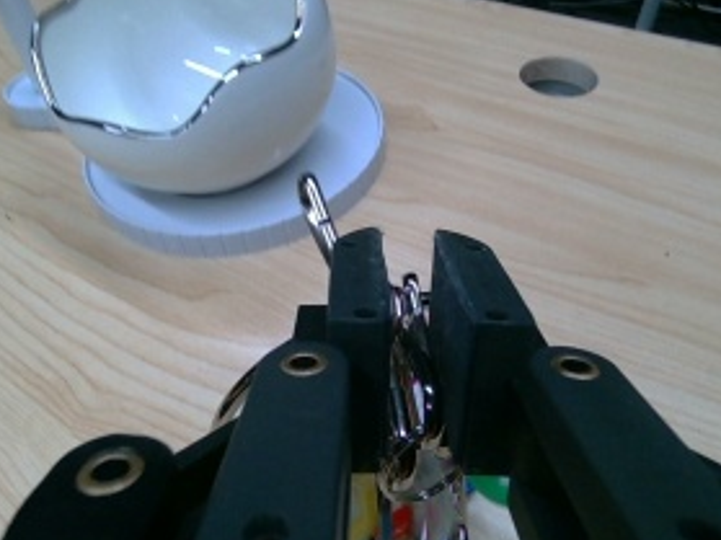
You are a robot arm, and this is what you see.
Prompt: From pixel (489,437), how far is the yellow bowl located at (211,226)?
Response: I don't see the yellow bowl anywhere in the frame.

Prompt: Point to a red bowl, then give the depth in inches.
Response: I don't see the red bowl anywhere in the frame.

